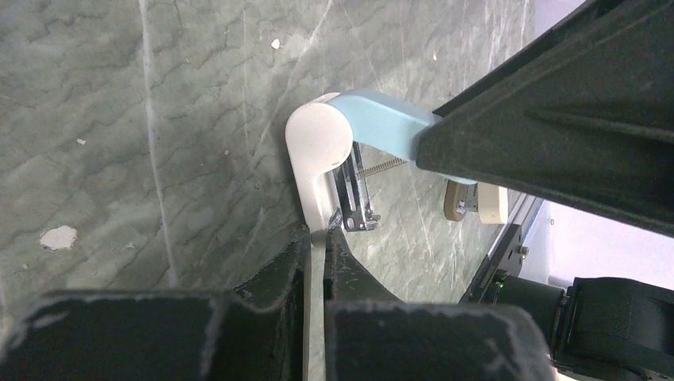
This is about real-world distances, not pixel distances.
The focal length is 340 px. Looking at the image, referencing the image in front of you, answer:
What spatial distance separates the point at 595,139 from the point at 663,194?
2.2 cm

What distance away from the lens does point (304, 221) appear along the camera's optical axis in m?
0.16

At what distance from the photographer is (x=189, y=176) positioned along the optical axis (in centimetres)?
11.6

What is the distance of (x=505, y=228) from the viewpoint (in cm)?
39.3

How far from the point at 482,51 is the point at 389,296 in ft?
0.92

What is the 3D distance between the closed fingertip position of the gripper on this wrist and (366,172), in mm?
50

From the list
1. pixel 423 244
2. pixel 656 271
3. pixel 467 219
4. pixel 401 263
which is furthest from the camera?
pixel 656 271

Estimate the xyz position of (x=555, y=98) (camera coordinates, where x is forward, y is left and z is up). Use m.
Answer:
(0.093, -0.060, 0.026)

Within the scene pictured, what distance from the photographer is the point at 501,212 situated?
0.799 ft

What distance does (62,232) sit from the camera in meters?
0.09

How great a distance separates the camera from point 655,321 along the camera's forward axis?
0.26 metres

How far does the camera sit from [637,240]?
508mm

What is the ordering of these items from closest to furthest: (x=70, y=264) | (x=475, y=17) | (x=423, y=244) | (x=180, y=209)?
(x=70, y=264) → (x=180, y=209) → (x=423, y=244) → (x=475, y=17)

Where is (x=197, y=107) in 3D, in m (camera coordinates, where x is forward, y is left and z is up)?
(0.115, 0.047, 0.029)

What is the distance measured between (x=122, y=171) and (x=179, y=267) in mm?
37

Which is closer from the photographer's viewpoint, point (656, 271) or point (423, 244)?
point (423, 244)

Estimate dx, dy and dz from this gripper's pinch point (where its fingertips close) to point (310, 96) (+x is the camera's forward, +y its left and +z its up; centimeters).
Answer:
(0.3, 0.5, 6.0)

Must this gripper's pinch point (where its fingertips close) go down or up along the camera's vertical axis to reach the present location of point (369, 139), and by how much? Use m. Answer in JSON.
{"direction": "up", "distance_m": 0.037}

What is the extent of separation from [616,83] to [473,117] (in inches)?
1.36

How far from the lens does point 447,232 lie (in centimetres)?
27.6

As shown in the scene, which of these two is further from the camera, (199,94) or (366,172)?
(366,172)

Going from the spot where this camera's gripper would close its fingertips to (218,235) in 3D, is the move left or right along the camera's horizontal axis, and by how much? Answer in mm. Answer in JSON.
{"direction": "left", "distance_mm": 37}

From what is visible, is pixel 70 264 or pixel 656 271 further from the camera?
pixel 656 271

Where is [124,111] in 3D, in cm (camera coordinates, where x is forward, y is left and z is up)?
(9.9, 6.2, 2.4)

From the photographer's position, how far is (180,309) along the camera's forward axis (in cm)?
3.3

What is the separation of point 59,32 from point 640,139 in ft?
0.50

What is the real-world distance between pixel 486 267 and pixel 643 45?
0.30 metres
